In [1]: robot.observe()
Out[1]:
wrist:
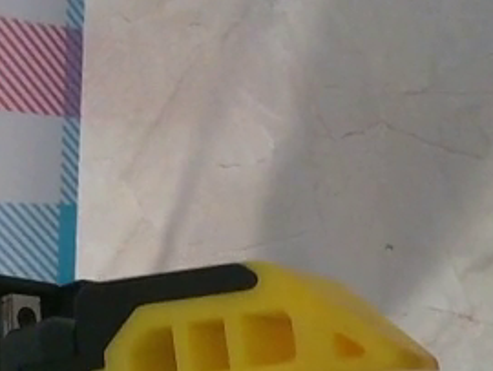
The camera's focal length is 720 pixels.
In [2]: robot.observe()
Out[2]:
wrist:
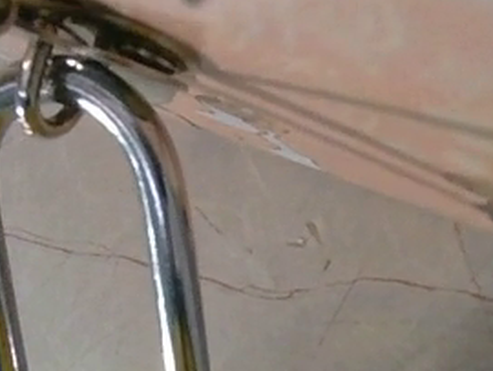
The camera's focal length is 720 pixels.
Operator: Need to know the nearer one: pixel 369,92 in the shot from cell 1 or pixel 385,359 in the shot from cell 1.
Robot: pixel 385,359 in the shot from cell 1
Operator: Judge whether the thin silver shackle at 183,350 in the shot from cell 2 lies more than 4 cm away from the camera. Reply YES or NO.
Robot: YES.
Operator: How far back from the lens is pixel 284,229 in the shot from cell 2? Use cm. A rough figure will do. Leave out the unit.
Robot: 11
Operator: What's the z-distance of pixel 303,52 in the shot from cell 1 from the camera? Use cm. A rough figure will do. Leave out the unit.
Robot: 40
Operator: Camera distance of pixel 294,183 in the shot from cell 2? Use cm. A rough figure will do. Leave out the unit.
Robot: 11
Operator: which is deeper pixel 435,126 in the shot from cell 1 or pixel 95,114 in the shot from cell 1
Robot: pixel 95,114 in the shot from cell 1
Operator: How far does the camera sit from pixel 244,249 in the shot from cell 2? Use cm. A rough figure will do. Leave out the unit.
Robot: 11
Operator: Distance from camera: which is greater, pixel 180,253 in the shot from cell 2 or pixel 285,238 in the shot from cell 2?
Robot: pixel 285,238 in the shot from cell 2
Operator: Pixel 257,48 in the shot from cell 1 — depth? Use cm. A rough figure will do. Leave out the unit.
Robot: 43
